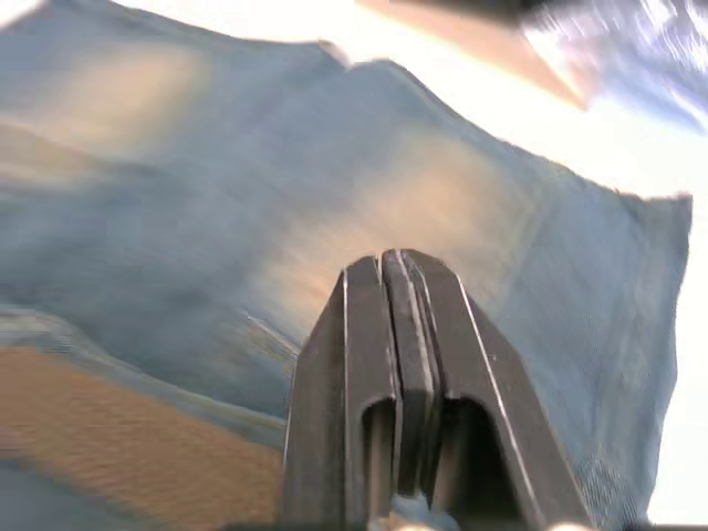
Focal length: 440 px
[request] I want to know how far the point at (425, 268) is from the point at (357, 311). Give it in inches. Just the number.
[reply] 0.7
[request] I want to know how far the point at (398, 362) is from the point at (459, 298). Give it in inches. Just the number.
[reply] 0.7
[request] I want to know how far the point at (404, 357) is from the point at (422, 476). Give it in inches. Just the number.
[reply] 0.8
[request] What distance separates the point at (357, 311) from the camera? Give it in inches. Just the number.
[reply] 2.7
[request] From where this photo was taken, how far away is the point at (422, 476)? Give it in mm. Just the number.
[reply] 66
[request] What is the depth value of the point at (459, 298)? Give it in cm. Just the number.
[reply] 7.3
